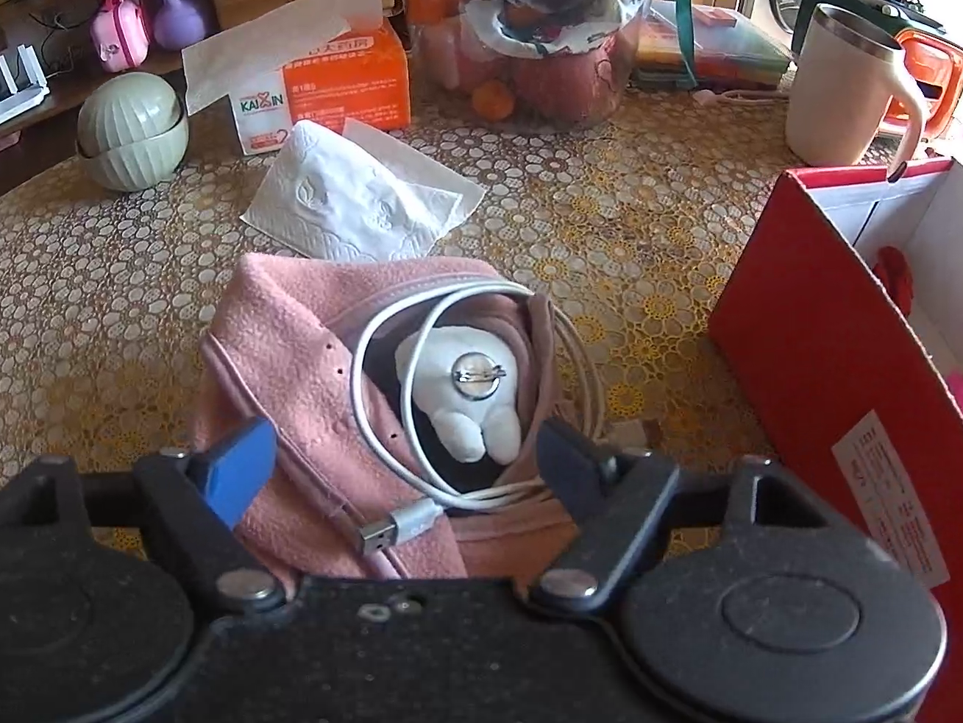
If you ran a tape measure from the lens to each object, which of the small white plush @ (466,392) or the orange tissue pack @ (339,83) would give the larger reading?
the orange tissue pack
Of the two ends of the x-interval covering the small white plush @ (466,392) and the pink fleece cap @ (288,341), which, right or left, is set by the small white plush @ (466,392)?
right
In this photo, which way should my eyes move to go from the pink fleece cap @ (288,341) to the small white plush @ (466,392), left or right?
right
